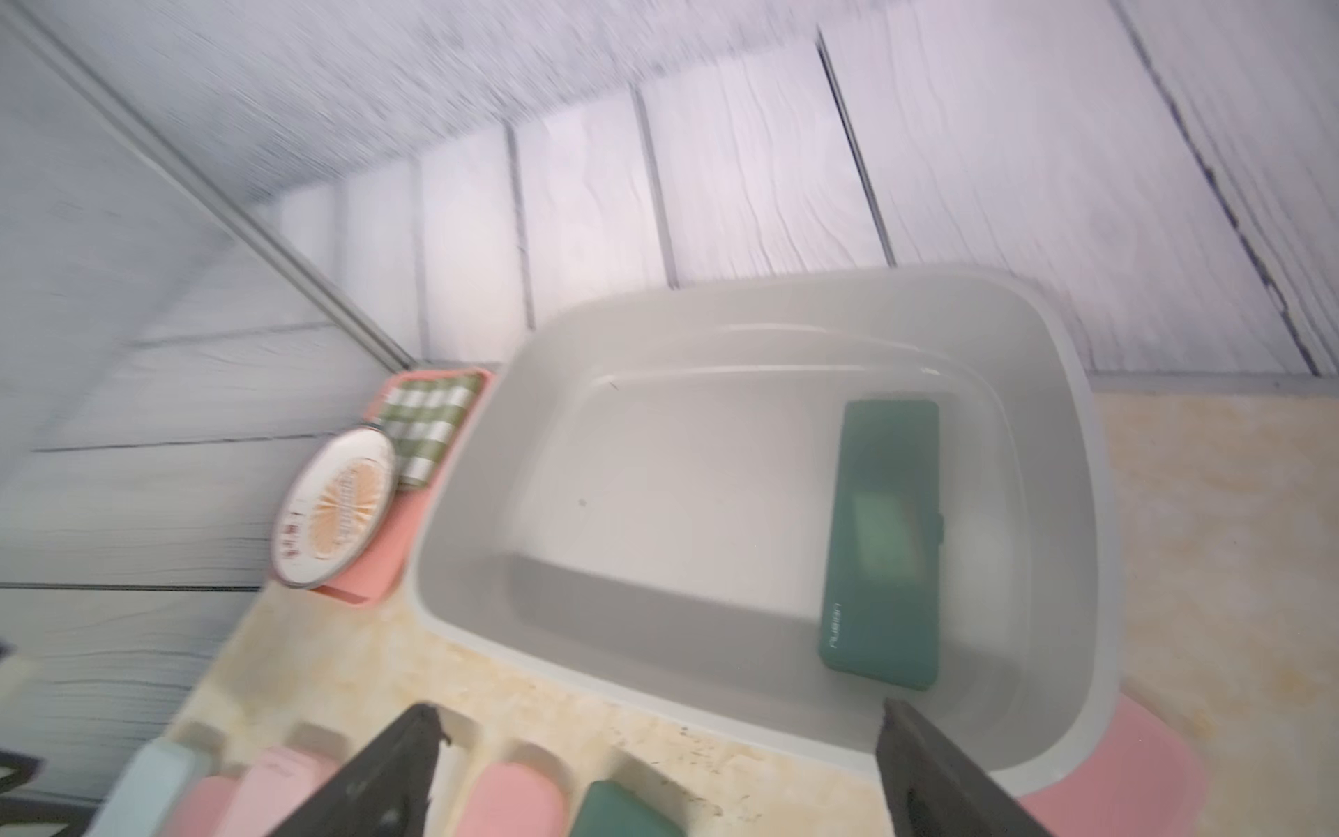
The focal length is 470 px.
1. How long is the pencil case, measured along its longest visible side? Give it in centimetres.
19
